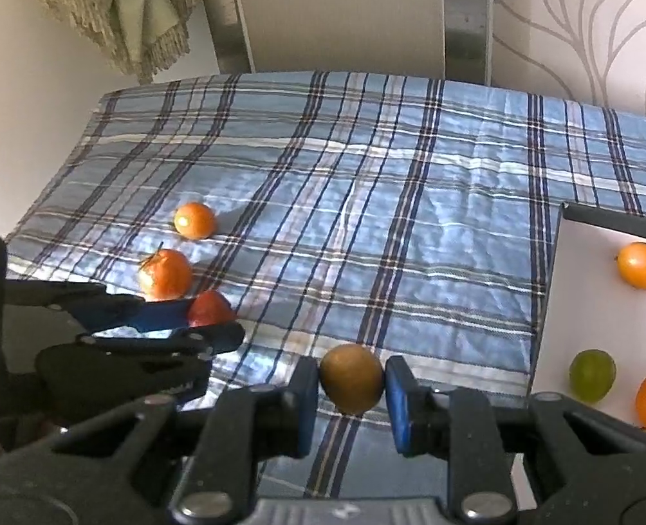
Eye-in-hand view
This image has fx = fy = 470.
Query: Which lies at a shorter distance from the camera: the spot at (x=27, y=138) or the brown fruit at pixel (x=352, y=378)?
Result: The brown fruit at pixel (x=352, y=378) is closer.
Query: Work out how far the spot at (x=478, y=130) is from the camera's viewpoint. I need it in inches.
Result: Approximately 17.4 inches.
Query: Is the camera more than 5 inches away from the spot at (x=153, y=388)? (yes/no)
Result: Yes.
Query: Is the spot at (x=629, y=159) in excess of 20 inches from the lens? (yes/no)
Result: No.
